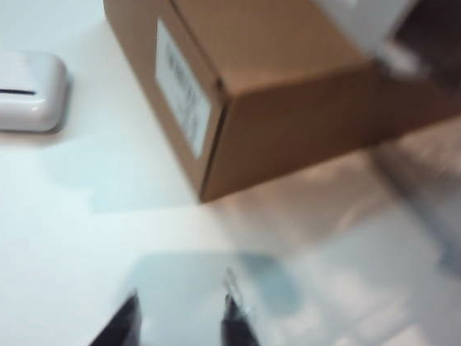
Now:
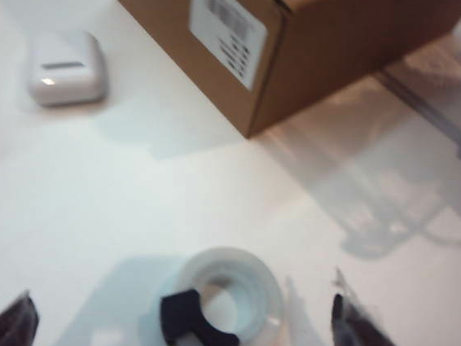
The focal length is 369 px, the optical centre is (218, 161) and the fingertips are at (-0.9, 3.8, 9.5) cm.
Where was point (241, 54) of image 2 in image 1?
[192, 121]
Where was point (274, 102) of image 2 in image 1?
[226, 175]
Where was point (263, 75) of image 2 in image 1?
[209, 148]
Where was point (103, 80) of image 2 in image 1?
[59, 111]
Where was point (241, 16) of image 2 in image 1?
[192, 85]
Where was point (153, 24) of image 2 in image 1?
[131, 56]
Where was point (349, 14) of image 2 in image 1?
[318, 101]
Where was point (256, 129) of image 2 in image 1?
[211, 196]
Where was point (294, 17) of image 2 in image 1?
[236, 103]
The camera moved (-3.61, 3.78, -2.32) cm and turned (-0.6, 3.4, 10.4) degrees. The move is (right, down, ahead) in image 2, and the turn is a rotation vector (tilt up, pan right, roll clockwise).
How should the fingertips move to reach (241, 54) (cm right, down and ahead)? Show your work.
In image 1: (192, 121)
Lens distortion: small
With the camera's turn undone = (192, 121) rotated by (0.6, -3.4, -10.4) degrees = (163, 124)
Parallax in x = 163 - 241 = -78 px
Pixels from centre = 163 - 218 = -55 px
Depth = (focal length * move right - pixels from centre * move ahead) / parallax = (369 * (-3.61) - (-55) * (-2.32)) / (-78) = (-1332.09 - 127.6) / (-78) = -1459.69 / (-78) = 18.7 cm
Right of the camera = (x - centre x) * depth / focal length = (241 - 218) * 18.7 / 369 = 1.2 cm
Down from the camera = (y - centre y) * depth / focal length = (54 - 161) * 18.7 / 369 = -5.4 cm
Offset = (right, down, depth) - fingertips = (1.2, -5.4, 18.7) - (-0.9, 3.8, 9.5) = (2.1, -9.2, 9.2) cm
Between the fingers? no
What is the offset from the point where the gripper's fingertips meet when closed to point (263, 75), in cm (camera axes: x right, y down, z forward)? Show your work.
In image 1: (209, 148)
Lens distortion: small
With the camera's turn undone = (209, 148) rotated by (0.6, -3.4, -10.4) degrees = (185, 148)
Parallax in x = 185 - 263 = -78 px
Pixels from centre = 185 - 218 = -33 px
Depth = (focal length * move right - pixels from centre * move ahead) / parallax = (369 * (-3.61) - (-33) * (-2.32)) / (-78) = (-1332.09 - 76.56) / (-78) = -1408.65 / (-78) = 18.1 cm
Right of the camera = (x - centre x) * depth / focal length = (263 - 218) * 18.1 / 369 = 2.2 cm
Down from the camera = (y - centre y) * depth / focal length = (75 - 161) * 18.1 / 369 = -4.2 cm
Offset = (right, down, depth) - fingertips = (2.2, -4.2, 18.1) - (-0.9, 3.8, 9.5) = (3.1, -8.0, 8.6) cm
Between the fingers? no
